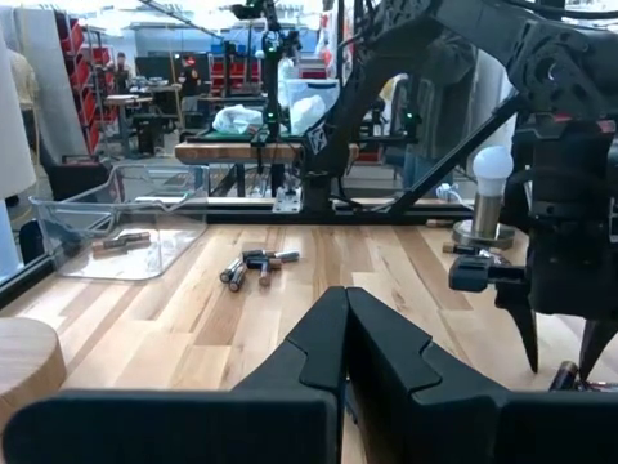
1. What is the distance between the camera and the spot at pixel [111, 249]? Round it.
56 cm
2. What depth would a depth sensor at the camera report for the spot at pixel [39, 25]? Round it.
376 cm
3. Report the depth value at the spot at pixel [67, 275]. Round it.
57 cm
4. Camera-wise, the spot at pixel [195, 89] or the spot at pixel [617, 54], which is closer?
the spot at pixel [617, 54]
